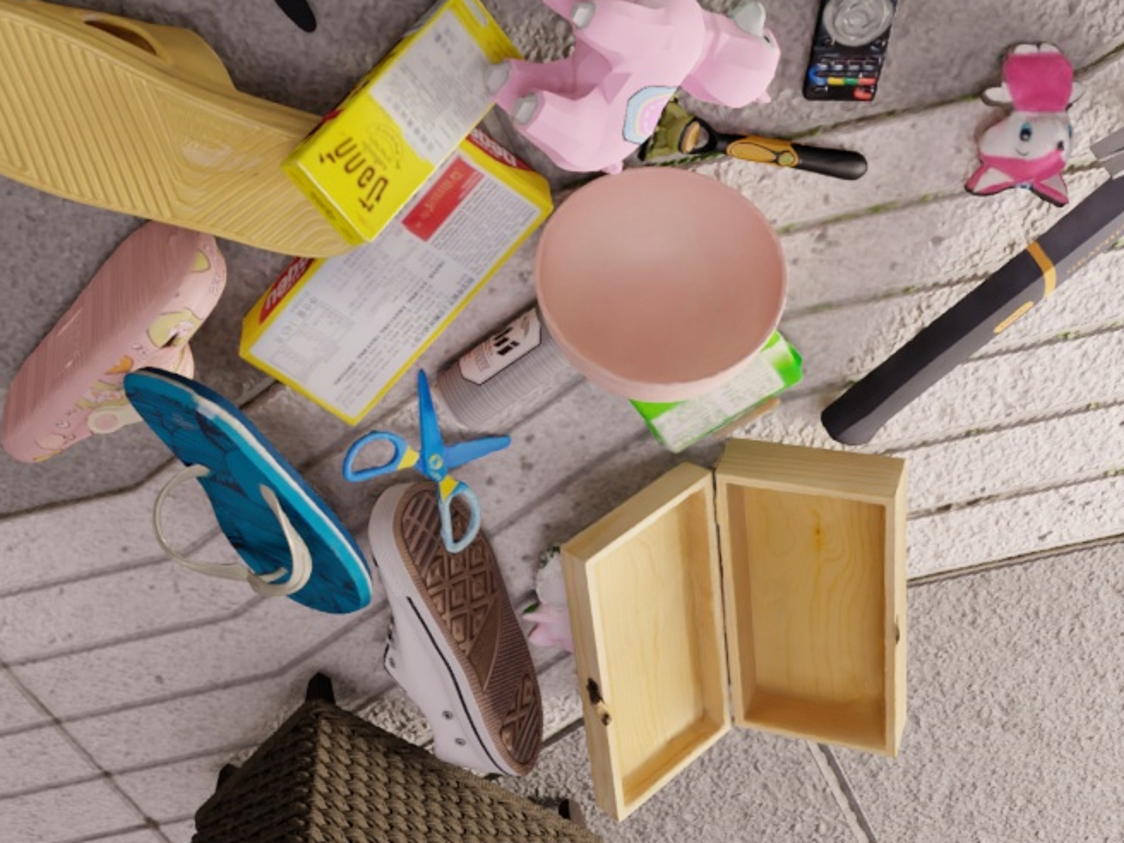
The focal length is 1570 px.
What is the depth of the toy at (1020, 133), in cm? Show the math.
Edge pixels: (1039, 43), (1018, 188)
Real size across the view ≈ 8.9 cm
Size in the image = √((1039 - 1018)² + (188 - 43)²) = 147 px
Distance from the camera = focal length · real size / size in the image = 1570 · 8.9 / 147 = 95.1 cm
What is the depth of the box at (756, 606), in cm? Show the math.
Edge pixels: (899, 459), (607, 813)
Real size across the view ≈ 32.2 cm
Size in the image = √((899 - 607)² + (813 - 459)²) = 459 px
Distance from the camera = focal length · real size / size in the image = 1570 · 32.2 / 459 = 110.1 cm
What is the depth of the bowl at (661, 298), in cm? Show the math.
Edge pixels: (534, 276), (787, 276)
Real size across the view ≈ 15.3 cm
Size in the image = 787 - 534 = 253 px
Distance from the camera = focal length · real size / size in the image = 1570 · 15.3 / 253 = 94.9 cm
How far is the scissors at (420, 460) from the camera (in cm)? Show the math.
Edge pixels: (355, 439), (477, 535)
Real size across the view ≈ 10.2 cm
Size in the image = √((477 - 355)² + (535 - 439)²) = 155 px
Distance from the camera = focal length · real size / size in the image = 1570 · 10.2 / 155 = 103.3 cm
